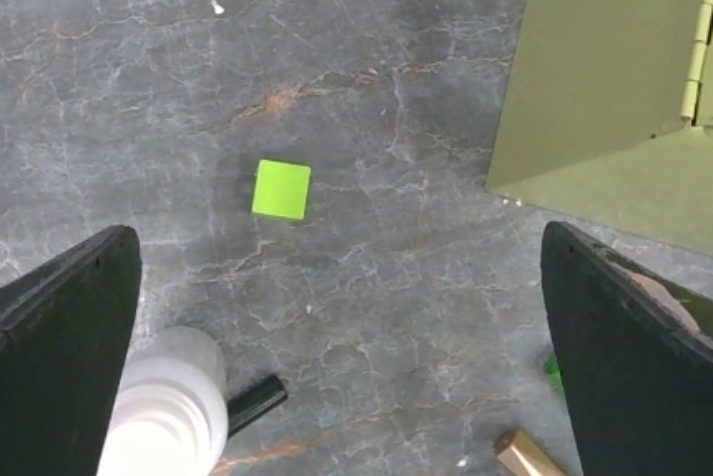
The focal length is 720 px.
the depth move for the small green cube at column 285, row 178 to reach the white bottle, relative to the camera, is closer
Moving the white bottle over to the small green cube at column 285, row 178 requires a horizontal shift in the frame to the right.
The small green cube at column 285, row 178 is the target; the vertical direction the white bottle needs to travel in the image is up.
